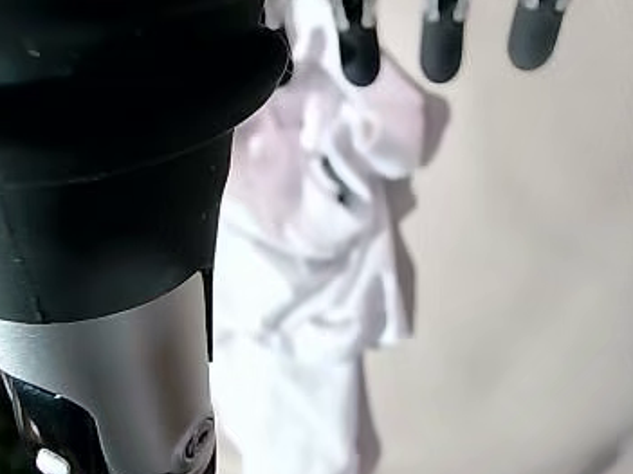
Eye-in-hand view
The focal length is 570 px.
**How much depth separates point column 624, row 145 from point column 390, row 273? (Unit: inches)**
2.2 in.

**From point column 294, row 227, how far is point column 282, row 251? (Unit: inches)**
0.5 in.

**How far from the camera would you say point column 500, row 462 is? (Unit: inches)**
10.0 in.

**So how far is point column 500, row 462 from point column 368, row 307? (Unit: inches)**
3.6 in.

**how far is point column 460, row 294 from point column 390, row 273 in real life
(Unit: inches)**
1.3 in.

